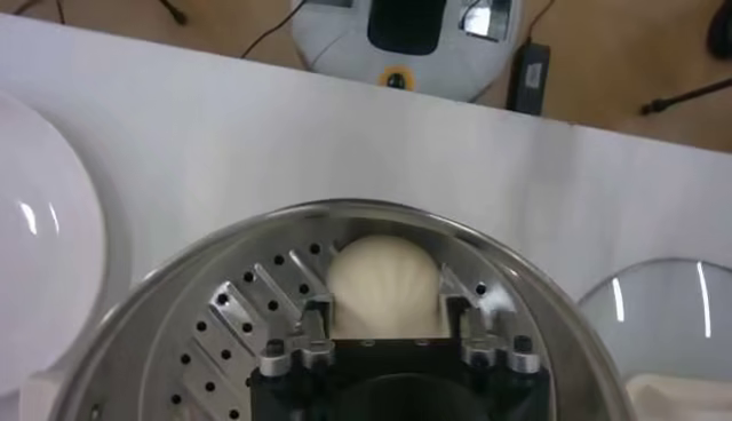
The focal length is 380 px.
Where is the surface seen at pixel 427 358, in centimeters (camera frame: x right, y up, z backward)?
(2.3, -5.6, -15.0)

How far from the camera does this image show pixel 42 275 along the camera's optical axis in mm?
374

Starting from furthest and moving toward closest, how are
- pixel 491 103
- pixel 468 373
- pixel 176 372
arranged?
pixel 491 103 > pixel 176 372 > pixel 468 373

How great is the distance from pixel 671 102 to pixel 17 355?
61.35 inches

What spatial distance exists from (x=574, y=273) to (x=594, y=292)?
1.13 inches

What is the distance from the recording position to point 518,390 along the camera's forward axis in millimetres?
135

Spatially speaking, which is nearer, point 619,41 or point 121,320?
point 121,320

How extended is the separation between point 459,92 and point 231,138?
2.128 feet

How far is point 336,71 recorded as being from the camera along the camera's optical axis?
87.2 cm

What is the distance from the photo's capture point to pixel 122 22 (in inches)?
40.01

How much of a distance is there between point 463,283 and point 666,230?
0.979 feet

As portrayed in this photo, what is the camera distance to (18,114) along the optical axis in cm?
35.7

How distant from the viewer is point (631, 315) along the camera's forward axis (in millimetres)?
407

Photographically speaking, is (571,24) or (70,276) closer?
(70,276)

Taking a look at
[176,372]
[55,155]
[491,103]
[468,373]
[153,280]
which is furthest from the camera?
[491,103]

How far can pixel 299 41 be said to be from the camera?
2.892 ft

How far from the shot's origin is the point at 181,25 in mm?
1025

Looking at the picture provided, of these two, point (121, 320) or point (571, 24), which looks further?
point (571, 24)

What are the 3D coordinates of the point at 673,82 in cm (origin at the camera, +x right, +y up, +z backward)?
(95.6, 42.3, -117.2)

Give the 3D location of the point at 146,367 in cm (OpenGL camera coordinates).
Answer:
(-13.8, -9.3, -23.2)

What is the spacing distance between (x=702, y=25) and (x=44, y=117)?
1669mm

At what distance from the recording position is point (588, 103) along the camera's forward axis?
1.16 metres

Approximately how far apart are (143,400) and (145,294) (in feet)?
0.32
